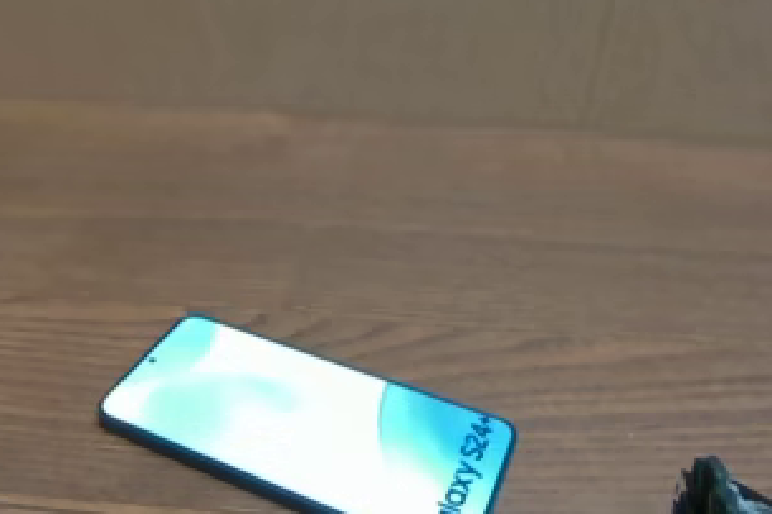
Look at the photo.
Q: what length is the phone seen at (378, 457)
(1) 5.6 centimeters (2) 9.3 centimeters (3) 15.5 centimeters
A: 3
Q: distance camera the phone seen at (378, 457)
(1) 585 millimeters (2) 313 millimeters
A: 2
